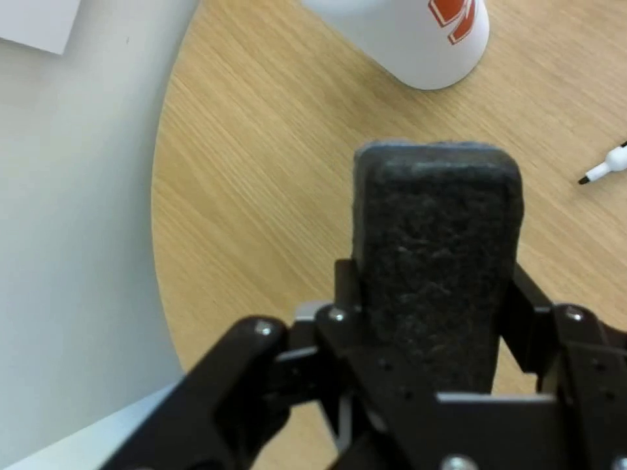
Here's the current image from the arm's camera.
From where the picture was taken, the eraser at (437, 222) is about 13.6 cm away.
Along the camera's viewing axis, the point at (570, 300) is 38.0 cm out.
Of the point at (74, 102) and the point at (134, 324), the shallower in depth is the point at (74, 102).
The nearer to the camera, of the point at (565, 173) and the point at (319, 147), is the point at (565, 173).
